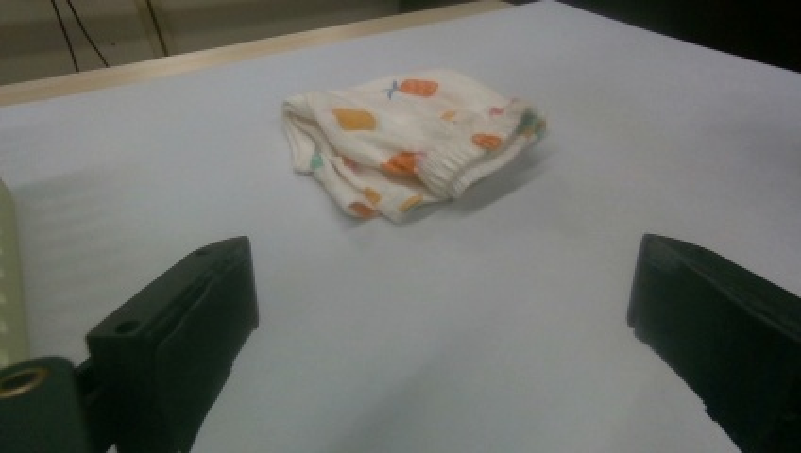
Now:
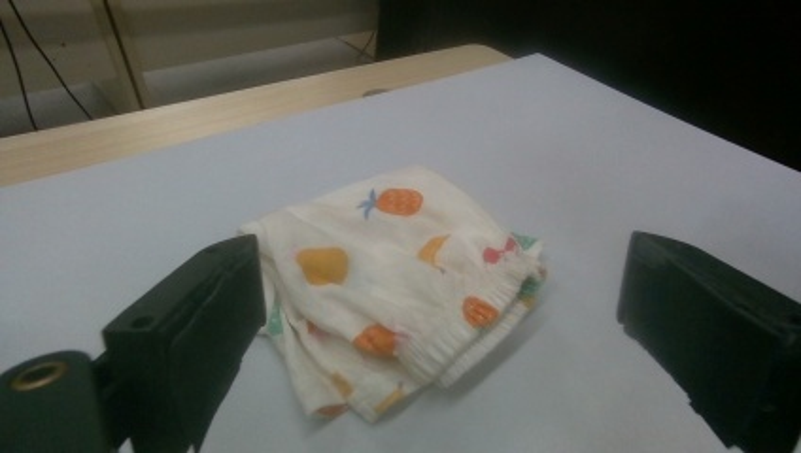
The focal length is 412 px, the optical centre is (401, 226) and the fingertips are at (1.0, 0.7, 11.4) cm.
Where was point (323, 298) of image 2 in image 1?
[356, 138]
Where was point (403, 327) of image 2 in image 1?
[421, 149]
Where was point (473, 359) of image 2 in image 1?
[481, 173]
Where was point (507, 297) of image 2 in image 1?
[509, 129]
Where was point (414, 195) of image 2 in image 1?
[430, 83]
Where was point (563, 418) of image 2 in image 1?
[562, 226]
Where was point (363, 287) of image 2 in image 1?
[389, 134]
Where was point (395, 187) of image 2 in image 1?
[414, 78]
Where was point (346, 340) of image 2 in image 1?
[375, 167]
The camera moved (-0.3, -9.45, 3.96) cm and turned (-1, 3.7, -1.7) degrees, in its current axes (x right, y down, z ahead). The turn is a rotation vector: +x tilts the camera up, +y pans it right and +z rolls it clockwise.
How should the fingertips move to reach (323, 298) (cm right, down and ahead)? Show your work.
In image 1: (356, 138)
Lens distortion: small
Without the rotation = (356, 138) rotated by (1, -3.7, 1.7) degrees = (331, 128)
Disparity in y = 128 - 298 = -170 px
Pixels from centre = 128 - 226 = -98 px
Depth = (focal length × move down - pixels from centre × move ahead) / disparity = (412 × (-9.45) - (-98) × 3.96) / (-170) = (-3893.4 - (-388.08)) / (-170) = -3505.32 / (-170) = 20.6 cm
Right of the camera = (x - centre x) × depth / focal length = (323 - 401) × 20.6 / 412 = -3.9 cm
Down from the camera = (y - centre y) × depth / focal length = (298 - 226) × 20.6 / 412 = 3.6 cm
Offset = (right, down, depth) - fingertips = (-3.9, 3.6, 20.6) - (1.0, 0.7, 11.4) = (-4.9, 2.9, 9.2) cm
Between the fingers? no
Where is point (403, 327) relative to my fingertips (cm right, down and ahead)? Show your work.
In image 1: (421, 149)
Lens distortion: small
Without the rotation = (421, 149) rotated by (1, -3.7, 1.7) degrees = (397, 142)
Disparity in y = 142 - 327 = -185 px
Pixels from centre = 142 - 226 = -84 px
Depth = (focal length × move down - pixels from centre × move ahead) / disparity = (412 × (-9.45) - (-84) × 3.96) / (-185) = (-3893.4 - (-332.64)) / (-185) = -3560.76 / (-185) = 19.2 cm
Right of the camera = (x - centre x) × depth / focal length = (403 - 401) × 19.2 / 412 = 0.1 cm
Down from the camera = (y - centre y) × depth / focal length = (327 - 226) × 19.2 / 412 = 4.7 cm
Offset = (right, down, depth) - fingertips = (0.1, 4.7, 19.2) - (1.0, 0.7, 11.4) = (-0.9, 4.0, 7.8) cm
Between the fingers? no
